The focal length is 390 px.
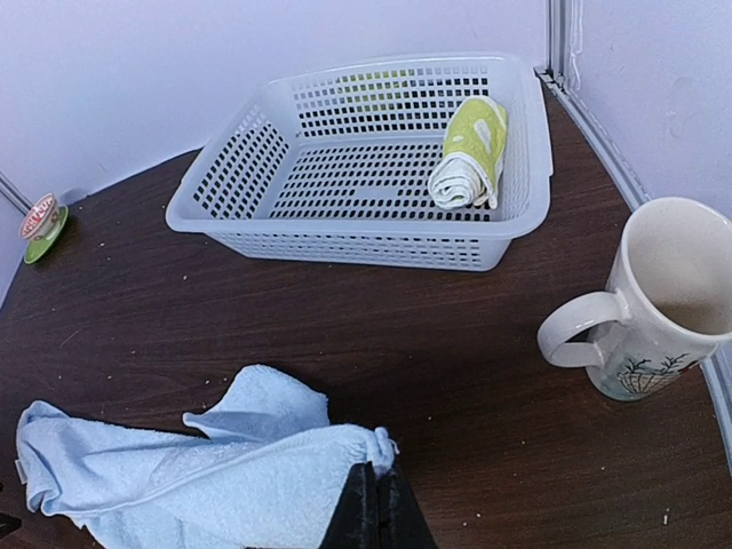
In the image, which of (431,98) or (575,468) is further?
(431,98)

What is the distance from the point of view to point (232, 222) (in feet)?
1.011

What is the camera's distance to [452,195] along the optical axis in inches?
13.46

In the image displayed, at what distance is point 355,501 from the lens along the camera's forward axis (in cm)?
7.2

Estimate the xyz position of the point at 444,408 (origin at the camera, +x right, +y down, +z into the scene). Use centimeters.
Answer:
(5.6, 10.6, 28.5)

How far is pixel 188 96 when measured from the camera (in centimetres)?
56.1

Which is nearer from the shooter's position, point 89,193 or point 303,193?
point 303,193

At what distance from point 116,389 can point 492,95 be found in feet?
1.812

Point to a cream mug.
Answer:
(663,303)

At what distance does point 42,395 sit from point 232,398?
0.361 metres

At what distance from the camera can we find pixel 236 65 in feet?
1.731

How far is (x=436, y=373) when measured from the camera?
0.994 feet

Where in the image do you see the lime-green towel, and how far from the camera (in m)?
(471, 148), 0.331 m

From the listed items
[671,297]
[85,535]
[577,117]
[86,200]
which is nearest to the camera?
[671,297]

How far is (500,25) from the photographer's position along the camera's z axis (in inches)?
19.32

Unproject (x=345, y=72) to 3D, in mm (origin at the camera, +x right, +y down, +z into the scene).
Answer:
(-31, -242, 428)

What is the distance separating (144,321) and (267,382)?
21.5cm

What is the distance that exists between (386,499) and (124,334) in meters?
0.464

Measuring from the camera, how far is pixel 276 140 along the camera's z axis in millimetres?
479
